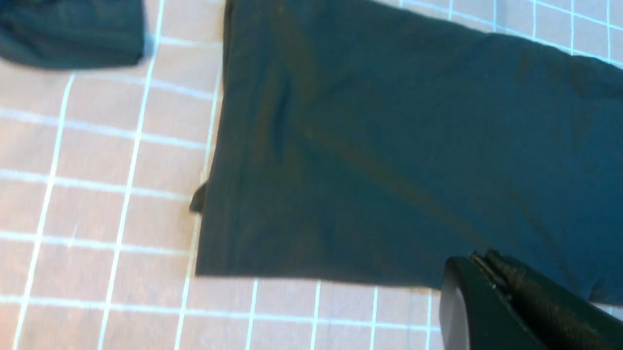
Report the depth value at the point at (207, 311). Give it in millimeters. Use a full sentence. The point at (207, 311) lies at roughly 307 mm from the camera.
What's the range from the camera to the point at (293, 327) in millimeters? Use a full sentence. Relative to the camera, the point at (293, 327) sits at a depth of 323 mm.
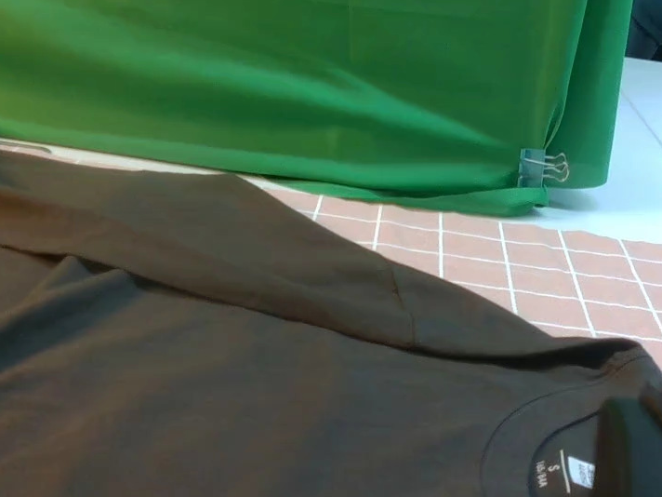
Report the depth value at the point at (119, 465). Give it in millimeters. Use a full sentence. The point at (119, 465) lies at roughly 373 mm from the camera.
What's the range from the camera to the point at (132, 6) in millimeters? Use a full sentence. Relative to the camera, the point at (132, 6) sits at a depth of 693 mm.
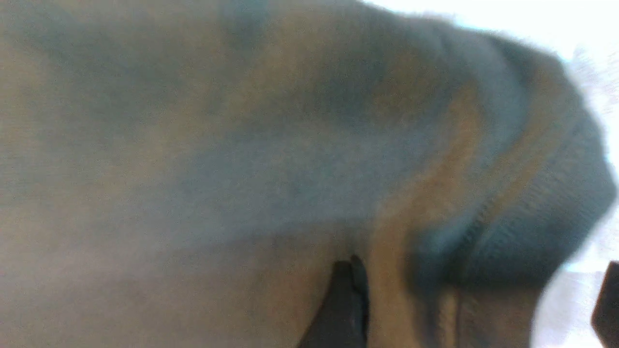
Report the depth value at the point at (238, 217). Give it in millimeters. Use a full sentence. The point at (238, 217) lies at roughly 132 mm from the camera.
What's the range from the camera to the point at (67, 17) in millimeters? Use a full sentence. Relative to the camera, the point at (67, 17) sits at a depth of 110 mm.
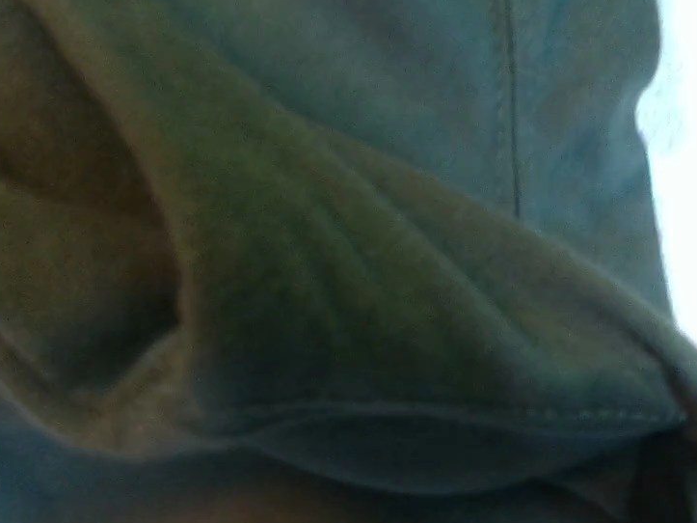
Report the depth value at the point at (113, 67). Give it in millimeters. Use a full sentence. The point at (113, 67) lies at roughly 126 mm from the camera.
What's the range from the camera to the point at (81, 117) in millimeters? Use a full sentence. Relative to the camera, the point at (81, 117) sits at a depth of 130 mm.
